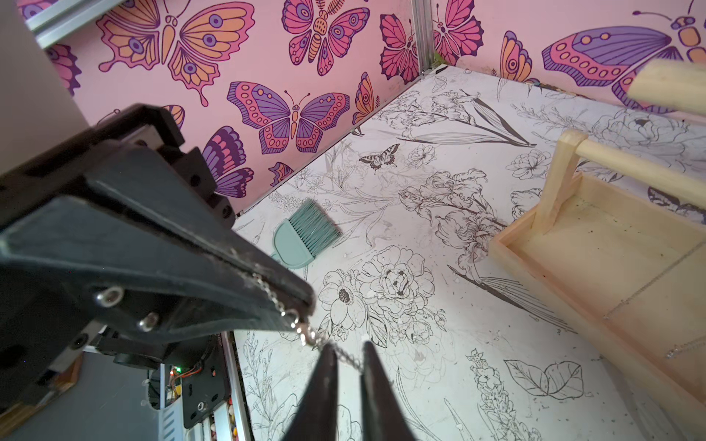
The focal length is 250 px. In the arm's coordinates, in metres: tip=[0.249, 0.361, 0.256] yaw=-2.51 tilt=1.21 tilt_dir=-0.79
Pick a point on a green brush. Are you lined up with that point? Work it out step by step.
Green brush: at (307, 232)
Going straight down, the gripper lands at: (427, 417)
Gap right in the picture ≈ -0.166 m
Gap up in the picture ≈ 0.263 m
Picture right, in the arm's axes = (cos(yaw), sin(yaw)) = (cos(-2.51), sin(-2.51)) = (-0.807, -0.590)
Picture up, in the arm's axes = (-sin(yaw), cos(yaw)) = (0.590, -0.807)
Move = gap right × picture right + gap up × picture up = -0.166 × (-0.807, -0.590) + 0.263 × (0.590, -0.807) = (0.289, -0.114) m
Target = tip + move = (0.249, 0.361) + (0.289, -0.114) = (0.538, 0.247) m
Length of the move = √(0.289² + (-0.114)²) = 0.311 m
Lined up (within 0.02 m)? 0.311 ≥ 0.02, so no
